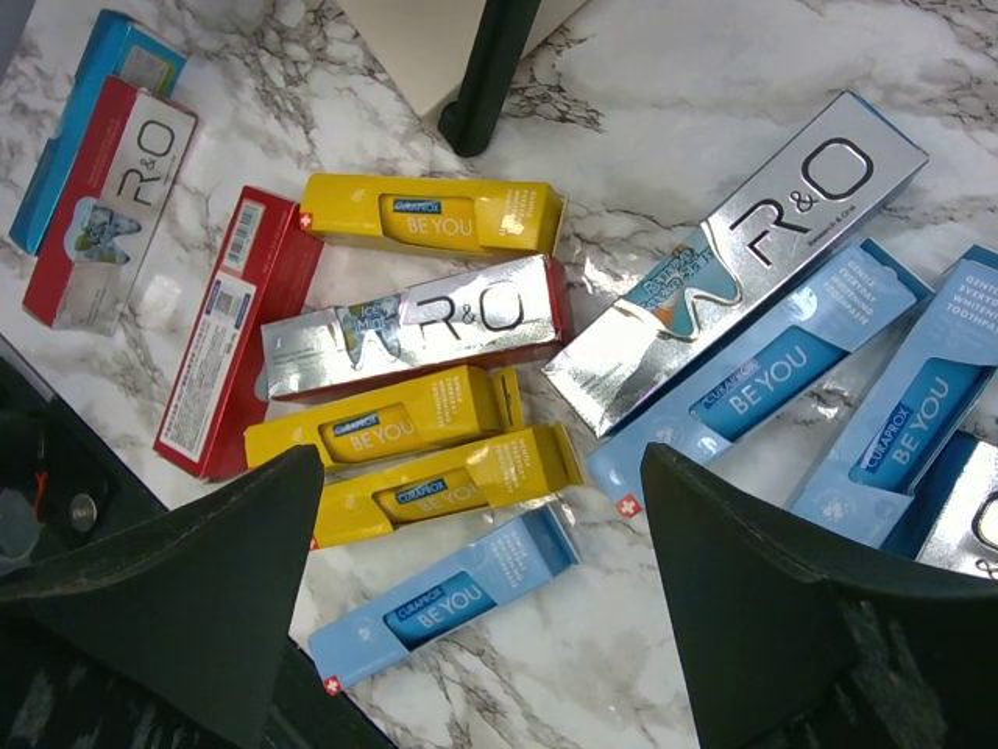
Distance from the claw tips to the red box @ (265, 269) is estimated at 28.4 centimetres.
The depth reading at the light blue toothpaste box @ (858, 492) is 26.0 centimetres.
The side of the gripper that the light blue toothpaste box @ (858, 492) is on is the right.
